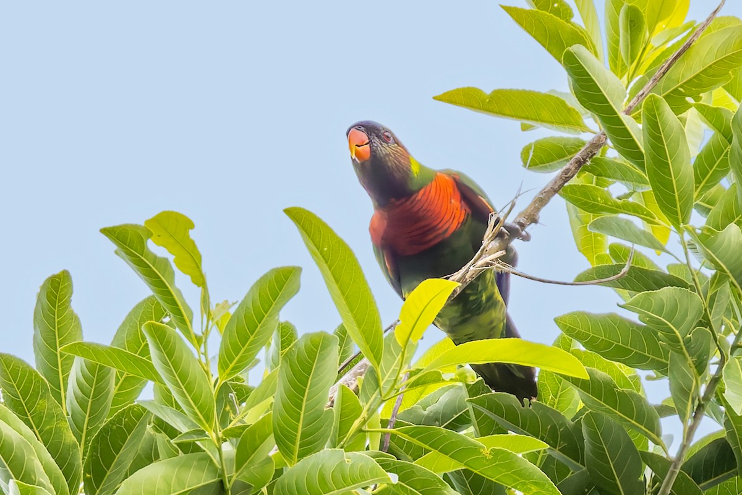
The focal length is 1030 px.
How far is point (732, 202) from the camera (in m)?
0.812
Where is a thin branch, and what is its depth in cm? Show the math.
Position in the image: (572, 283)
Edges: (498, 268), (627, 273)
Apparent span = sqrt((627 - 498)^2 + (273 - 268)^2) = 129 px
Real span ≈ 10.2 cm
Depth = focal length * real span / apparent span = 1030 * 10.2 / 129 = 81.4 cm
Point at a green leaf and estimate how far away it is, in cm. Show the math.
Position in the image: (342, 282)
Edges: (300, 208), (379, 362)
Apparent span = sqrt((379 - 300)^2 + (362 - 208)^2) = 173 px
Real span ≈ 11.7 cm
Depth = focal length * real span / apparent span = 1030 * 11.7 / 173 = 69.7 cm
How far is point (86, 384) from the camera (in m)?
0.741
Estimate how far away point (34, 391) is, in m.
0.730
